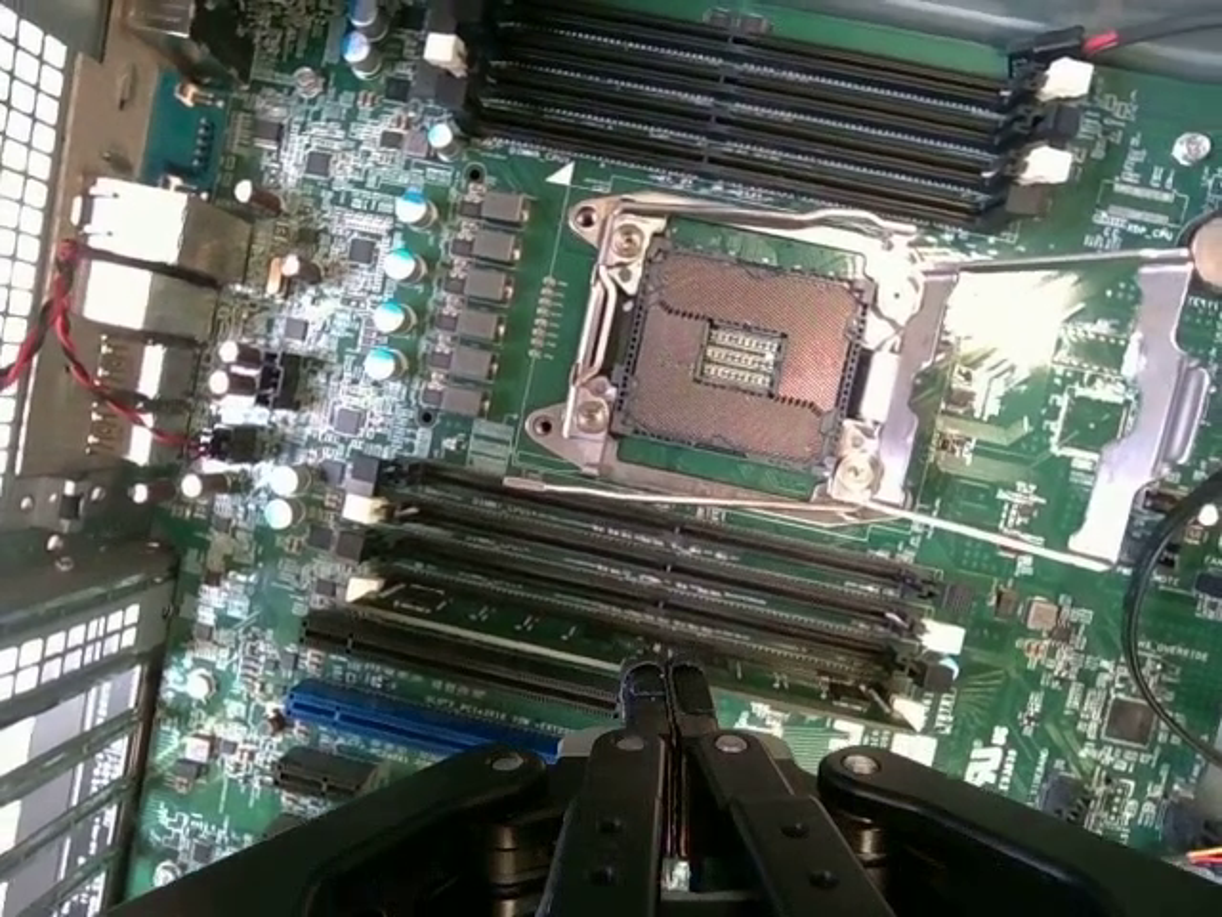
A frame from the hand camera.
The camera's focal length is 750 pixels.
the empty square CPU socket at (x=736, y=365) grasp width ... 5.8 centimeters
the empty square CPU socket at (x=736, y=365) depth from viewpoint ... 19.7 centimeters
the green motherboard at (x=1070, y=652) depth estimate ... 19.4 centimeters
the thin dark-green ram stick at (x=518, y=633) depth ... 18.8 centimeters
